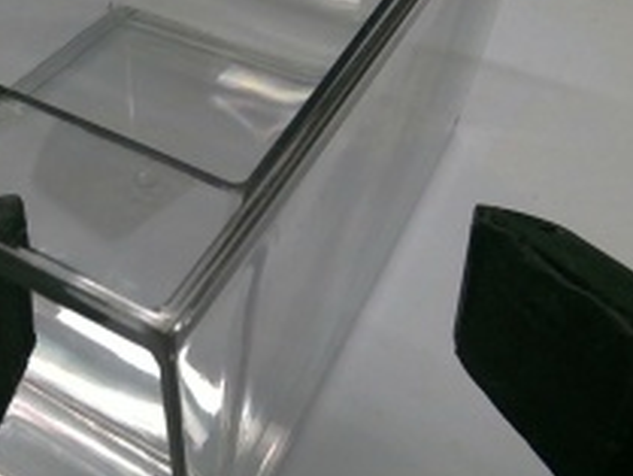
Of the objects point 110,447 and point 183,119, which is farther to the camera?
point 183,119

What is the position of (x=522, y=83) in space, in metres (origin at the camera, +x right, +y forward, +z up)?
(0.079, 0.279, 0.061)

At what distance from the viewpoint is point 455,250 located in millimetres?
216

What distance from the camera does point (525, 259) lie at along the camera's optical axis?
0.090 metres

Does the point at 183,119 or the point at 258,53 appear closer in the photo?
the point at 183,119

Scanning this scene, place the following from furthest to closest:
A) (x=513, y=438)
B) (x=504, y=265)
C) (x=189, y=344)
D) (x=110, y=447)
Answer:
(x=513, y=438) > (x=110, y=447) > (x=504, y=265) > (x=189, y=344)

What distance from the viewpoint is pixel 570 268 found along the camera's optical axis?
0.086 m

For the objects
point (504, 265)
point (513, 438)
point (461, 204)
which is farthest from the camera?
point (461, 204)

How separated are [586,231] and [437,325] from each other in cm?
6.6

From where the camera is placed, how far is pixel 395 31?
0.082 m

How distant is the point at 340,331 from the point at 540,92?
15.6 centimetres

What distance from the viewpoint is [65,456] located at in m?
0.154

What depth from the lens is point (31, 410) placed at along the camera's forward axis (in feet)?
0.523

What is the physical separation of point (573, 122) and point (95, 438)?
0.675ft

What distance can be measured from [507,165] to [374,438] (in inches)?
4.62

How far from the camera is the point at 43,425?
158mm

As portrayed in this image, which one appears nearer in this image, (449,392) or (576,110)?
(449,392)

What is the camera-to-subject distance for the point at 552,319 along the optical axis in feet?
0.283

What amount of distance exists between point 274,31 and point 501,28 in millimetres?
101

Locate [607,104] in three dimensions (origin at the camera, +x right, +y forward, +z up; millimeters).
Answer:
(108, 275, 51)

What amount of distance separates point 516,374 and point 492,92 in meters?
0.199

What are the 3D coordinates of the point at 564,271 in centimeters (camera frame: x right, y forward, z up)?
(2.9, 8.6, -0.4)

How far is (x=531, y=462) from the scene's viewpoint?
174mm
